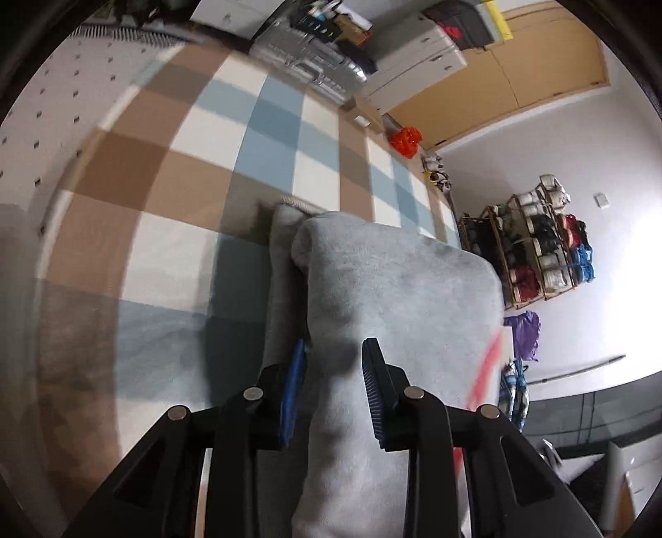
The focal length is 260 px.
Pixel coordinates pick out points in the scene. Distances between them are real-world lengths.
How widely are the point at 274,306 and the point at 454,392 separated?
13.6 cm

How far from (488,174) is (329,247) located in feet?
6.441

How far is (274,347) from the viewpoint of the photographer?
0.144m

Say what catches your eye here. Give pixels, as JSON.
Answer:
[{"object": "checked mat", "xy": [232, 137]}]

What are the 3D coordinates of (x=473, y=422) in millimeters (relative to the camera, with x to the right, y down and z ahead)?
(49, 49, 68)

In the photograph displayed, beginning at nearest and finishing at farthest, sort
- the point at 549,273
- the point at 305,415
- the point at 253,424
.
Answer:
the point at 253,424 < the point at 305,415 < the point at 549,273

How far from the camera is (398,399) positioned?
0.263 ft

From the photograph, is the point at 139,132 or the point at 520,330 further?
the point at 520,330

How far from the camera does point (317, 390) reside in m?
0.123

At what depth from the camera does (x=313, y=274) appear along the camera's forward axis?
0.472 feet

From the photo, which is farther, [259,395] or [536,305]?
[536,305]

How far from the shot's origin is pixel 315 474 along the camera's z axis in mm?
102

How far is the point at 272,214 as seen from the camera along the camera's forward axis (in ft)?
0.648

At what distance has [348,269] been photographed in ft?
0.475

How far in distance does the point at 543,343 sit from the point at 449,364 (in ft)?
5.138

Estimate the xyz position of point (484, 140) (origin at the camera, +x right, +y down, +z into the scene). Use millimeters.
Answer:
(1233, -1120, 1531)

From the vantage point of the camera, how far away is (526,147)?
1275mm

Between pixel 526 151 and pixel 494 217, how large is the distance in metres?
0.719
